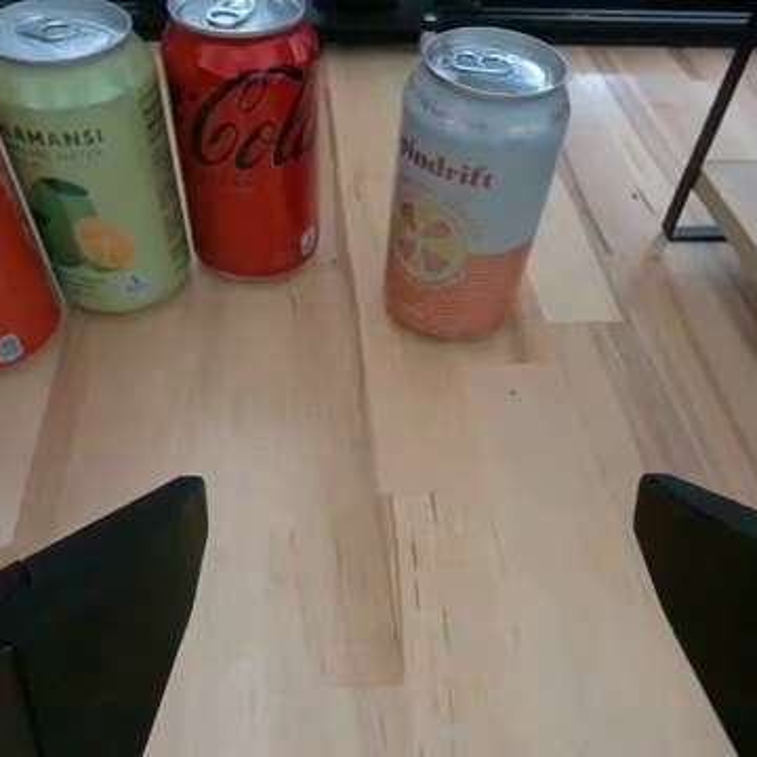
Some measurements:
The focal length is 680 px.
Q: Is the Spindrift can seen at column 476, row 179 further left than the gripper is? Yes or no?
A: no
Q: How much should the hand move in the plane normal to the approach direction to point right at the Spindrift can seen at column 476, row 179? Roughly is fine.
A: 3 centimetres right, then 4 centimetres up
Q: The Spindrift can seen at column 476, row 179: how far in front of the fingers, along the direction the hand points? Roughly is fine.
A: 17 centimetres
